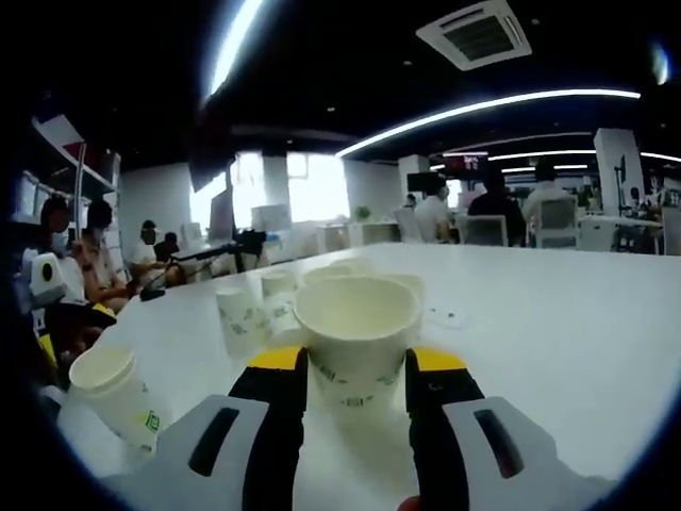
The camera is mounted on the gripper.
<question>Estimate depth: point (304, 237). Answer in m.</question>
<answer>Roughly 5.247 meters.</answer>
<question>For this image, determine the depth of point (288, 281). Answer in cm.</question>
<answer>Roughly 32.0 centimeters.</answer>
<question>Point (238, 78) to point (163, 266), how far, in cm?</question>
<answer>Roughly 253.6 centimeters.</answer>
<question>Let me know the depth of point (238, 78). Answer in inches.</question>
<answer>Roughly 77.8 inches.</answer>
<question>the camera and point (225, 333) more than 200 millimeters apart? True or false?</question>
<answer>True.</answer>
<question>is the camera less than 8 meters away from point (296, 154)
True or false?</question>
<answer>True.</answer>
